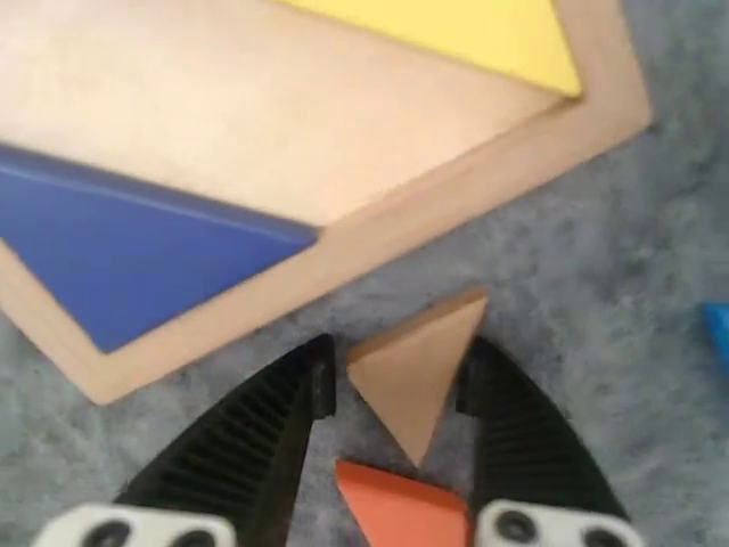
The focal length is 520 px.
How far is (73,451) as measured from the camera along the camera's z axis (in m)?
0.126

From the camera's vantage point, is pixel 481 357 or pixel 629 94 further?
pixel 481 357

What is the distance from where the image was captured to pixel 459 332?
0.370 feet

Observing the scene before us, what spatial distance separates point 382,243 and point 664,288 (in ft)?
0.223

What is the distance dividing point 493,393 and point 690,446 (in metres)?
0.076

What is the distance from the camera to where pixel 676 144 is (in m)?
0.104

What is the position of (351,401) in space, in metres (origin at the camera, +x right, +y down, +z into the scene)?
(-0.002, 0.033, 0.127)

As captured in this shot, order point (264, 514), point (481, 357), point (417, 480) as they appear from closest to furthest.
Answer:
point (264, 514)
point (481, 357)
point (417, 480)

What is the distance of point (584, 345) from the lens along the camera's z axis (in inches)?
4.85

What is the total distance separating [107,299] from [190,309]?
0.051 ft

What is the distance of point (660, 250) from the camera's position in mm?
114

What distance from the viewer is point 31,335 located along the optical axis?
4.05 inches

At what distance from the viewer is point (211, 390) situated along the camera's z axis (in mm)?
122

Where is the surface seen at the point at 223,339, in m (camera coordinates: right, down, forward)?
(-0.028, 0.015, 0.106)

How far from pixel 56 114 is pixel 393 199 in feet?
0.204

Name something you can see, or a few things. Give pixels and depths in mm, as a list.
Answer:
- plain wooden triangle [416, 369]: 116 mm

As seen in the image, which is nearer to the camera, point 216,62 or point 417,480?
point 216,62

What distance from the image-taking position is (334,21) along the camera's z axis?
0.291 feet
